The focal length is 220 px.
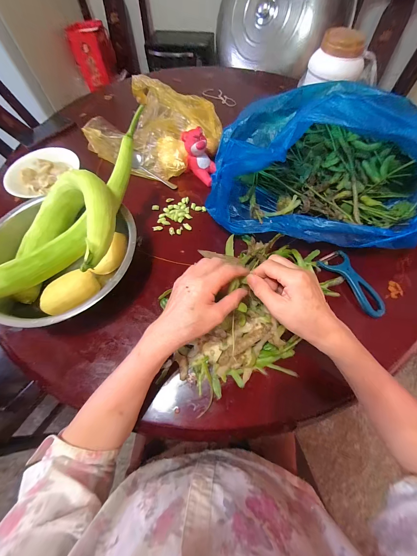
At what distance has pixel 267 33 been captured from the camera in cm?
98.2

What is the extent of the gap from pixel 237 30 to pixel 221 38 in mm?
100

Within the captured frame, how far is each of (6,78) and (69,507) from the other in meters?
2.533

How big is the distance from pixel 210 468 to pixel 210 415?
0.208ft

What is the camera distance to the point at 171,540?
0.199 meters

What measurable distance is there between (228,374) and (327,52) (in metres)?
0.830

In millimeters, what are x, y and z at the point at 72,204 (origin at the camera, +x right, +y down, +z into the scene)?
(-260, -141, 412)

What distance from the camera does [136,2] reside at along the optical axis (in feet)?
3.991

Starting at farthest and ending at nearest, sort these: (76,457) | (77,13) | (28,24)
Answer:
(77,13)
(28,24)
(76,457)

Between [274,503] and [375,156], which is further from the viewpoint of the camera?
[375,156]

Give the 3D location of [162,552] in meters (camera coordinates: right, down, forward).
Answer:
(-0.041, 0.242, 0.190)

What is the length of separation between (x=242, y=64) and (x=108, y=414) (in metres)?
1.533

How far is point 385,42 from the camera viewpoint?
1.090m

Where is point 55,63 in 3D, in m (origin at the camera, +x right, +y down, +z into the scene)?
(-0.871, -1.219, 1.224)

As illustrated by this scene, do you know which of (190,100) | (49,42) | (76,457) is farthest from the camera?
(49,42)

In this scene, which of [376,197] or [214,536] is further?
[376,197]

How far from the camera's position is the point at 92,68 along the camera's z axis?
1.244 metres

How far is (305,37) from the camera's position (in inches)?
36.98

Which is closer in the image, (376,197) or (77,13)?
(376,197)

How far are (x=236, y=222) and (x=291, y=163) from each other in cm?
19.7

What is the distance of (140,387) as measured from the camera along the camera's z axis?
11.09 inches

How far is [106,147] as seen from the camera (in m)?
0.605

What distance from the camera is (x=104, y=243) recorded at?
0.332 metres
